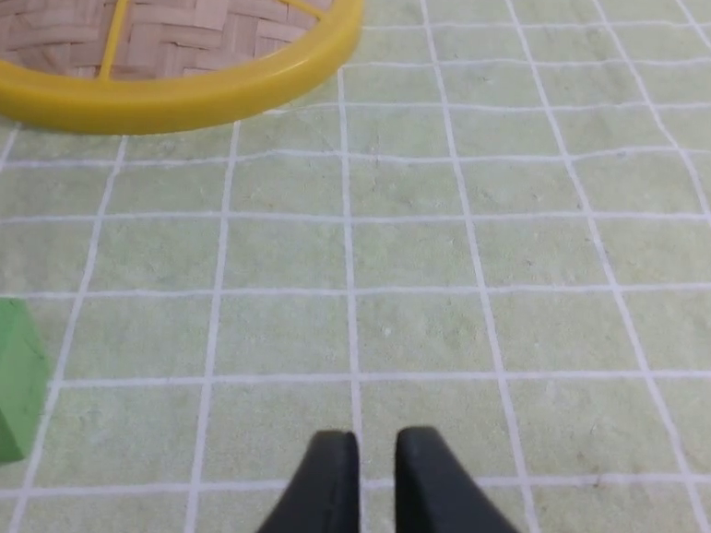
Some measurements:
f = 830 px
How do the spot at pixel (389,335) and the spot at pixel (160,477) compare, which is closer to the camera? The spot at pixel (160,477).
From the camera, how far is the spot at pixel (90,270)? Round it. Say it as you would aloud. Twelve inches.
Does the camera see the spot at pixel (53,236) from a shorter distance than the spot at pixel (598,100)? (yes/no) Yes.
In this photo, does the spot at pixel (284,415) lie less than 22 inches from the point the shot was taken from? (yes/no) Yes.
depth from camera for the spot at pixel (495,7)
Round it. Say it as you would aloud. Eighteen inches.
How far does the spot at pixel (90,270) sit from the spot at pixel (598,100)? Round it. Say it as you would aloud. Ten inches.
